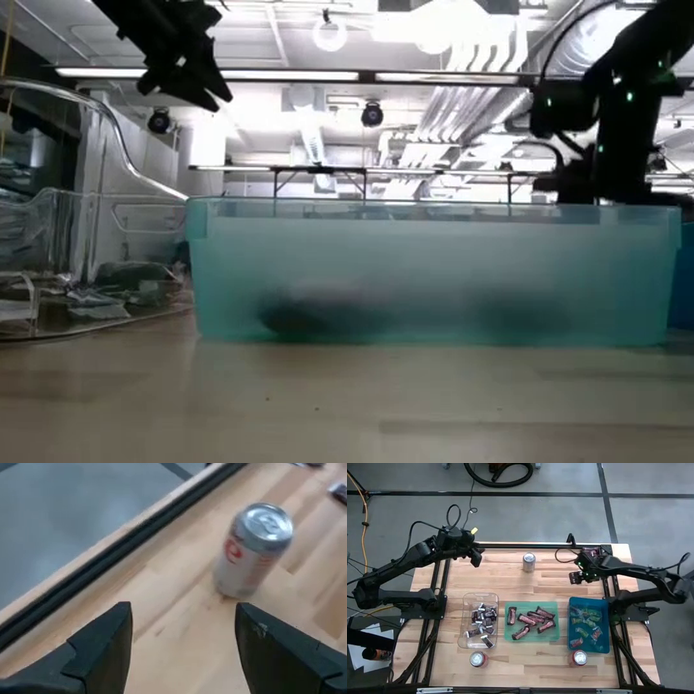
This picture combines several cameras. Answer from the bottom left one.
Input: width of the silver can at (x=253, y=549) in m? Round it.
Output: 0.06 metres
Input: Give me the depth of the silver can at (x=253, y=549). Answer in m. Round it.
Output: 0.33 metres
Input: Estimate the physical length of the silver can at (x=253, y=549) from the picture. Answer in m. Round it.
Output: 0.13 metres
